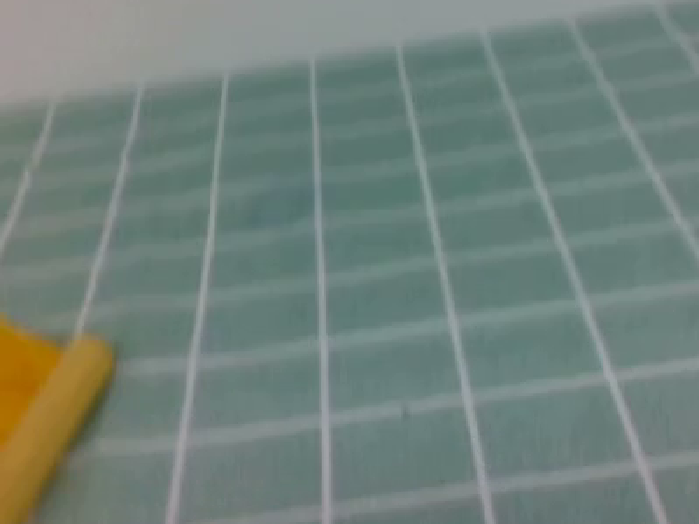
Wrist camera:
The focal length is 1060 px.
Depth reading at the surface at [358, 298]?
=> 16.3 in
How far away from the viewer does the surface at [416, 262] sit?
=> 16.9 in
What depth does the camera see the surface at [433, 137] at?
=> 20.0 in
